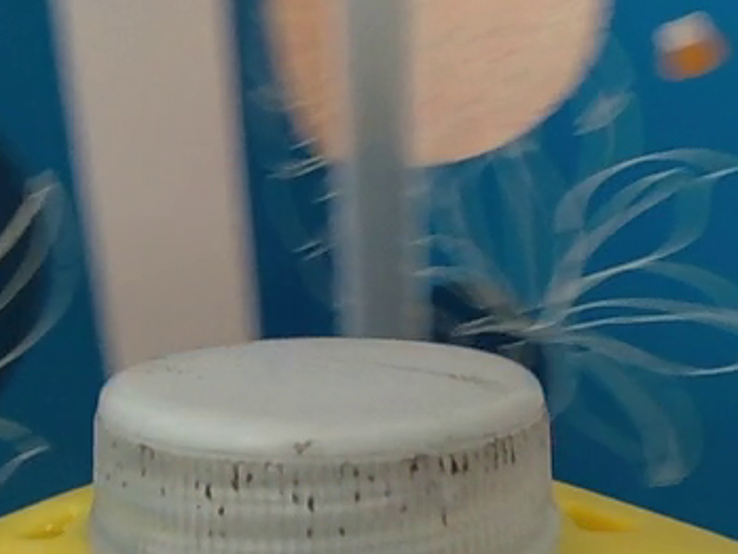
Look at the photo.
Q1. ok so the spot at column 459, row 288 and the spot at column 316, row 17, which one is further away from the camera in this shot
A1. spot at column 459, row 288

Q2. Can you measure the spot at column 459, row 288 to the spot at column 316, row 17? (Unit: millimetres) Leave out the unit.
A2. 206

Q3. Need depth of the spot at column 669, row 267 from the camera. (Unit: millimetres) Leave out the unit.
A3. 499

Q4. Is the spot at column 430, row 37 in excess of 300 millimetres from the lens?
A4. yes

Q5. does the spot at column 624, row 204 exceed 200 millimetres in distance from the camera
A5. yes

Q6. Using depth, how far is the spot at column 555, row 328 from the spot at column 624, row 204? (Unit: millimetres) Leave out the unit.
A6. 97

Q7. what depth is the spot at column 555, row 328 at
(Unit: millimetres) Leave out the unit.
A7. 549

